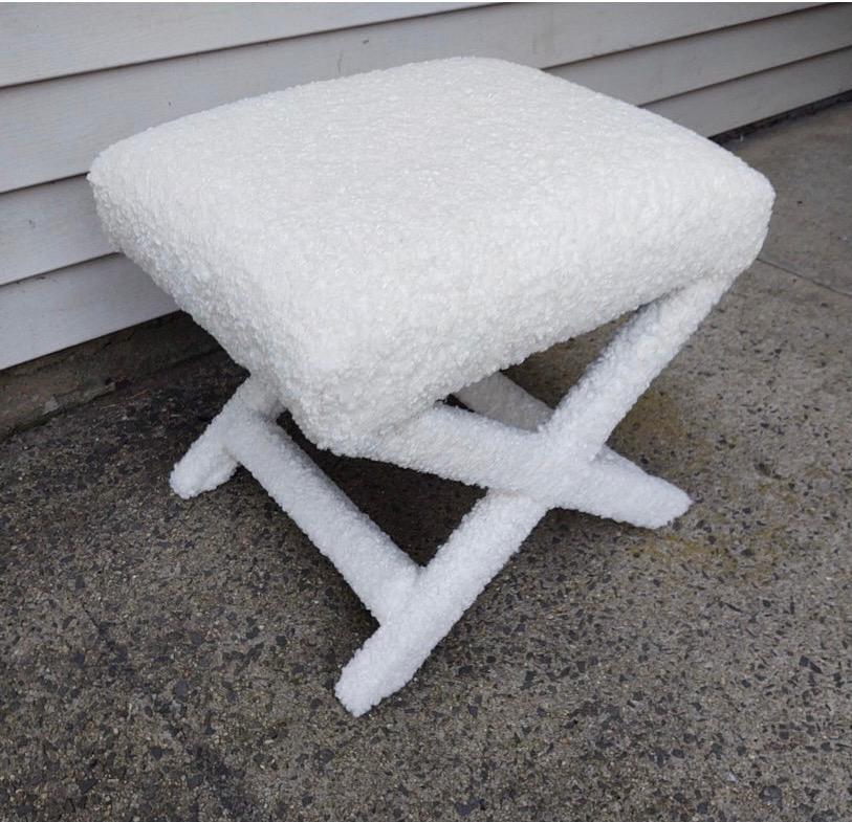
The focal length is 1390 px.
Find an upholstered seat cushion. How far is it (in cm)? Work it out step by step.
Pixel: (419, 226)
Edge pixels: (121, 247), (770, 205)
Span in pixels = √((770 - 121)² + (247 - 205)²) = 650 px
True span ≈ 54.2 cm
Depth = focal length × true span / span in pixels = 1390 × 54.2 / 650 = 115.9 cm
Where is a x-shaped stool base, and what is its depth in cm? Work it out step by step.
Pixel: (464, 453)
Edge pixels: (183, 495), (728, 282)
Span in pixels = √((728 - 183)² + (495 - 282)²) = 585 px
True span ≈ 55.8 cm
Depth = focal length × true span / span in pixels = 1390 × 55.8 / 585 = 132.6 cm
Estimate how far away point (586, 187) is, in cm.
115.7
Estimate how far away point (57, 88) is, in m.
1.46
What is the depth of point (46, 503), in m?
1.56
